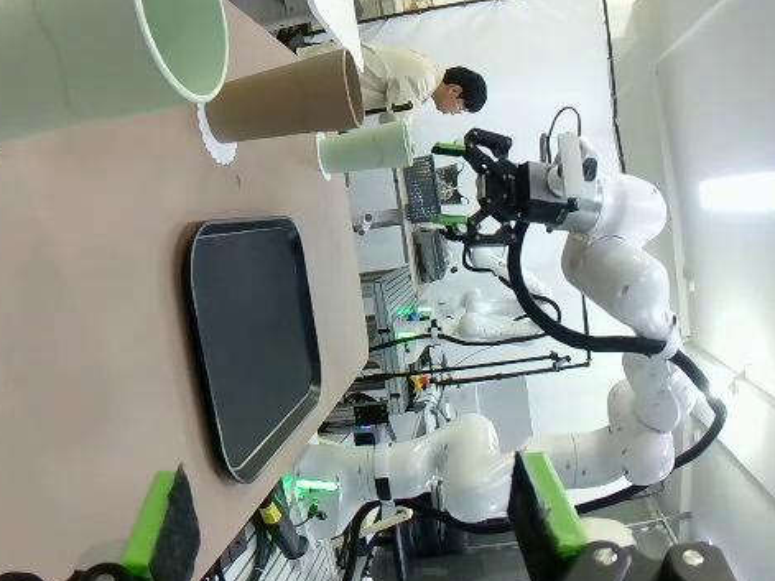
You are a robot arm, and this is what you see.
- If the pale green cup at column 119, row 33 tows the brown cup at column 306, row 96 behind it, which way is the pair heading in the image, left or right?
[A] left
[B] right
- [A]
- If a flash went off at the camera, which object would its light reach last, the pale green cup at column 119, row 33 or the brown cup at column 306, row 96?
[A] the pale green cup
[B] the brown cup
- [B]
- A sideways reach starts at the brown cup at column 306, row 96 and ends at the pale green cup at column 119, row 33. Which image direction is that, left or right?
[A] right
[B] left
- [B]
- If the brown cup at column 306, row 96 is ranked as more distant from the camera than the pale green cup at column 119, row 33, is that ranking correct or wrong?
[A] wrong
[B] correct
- [B]
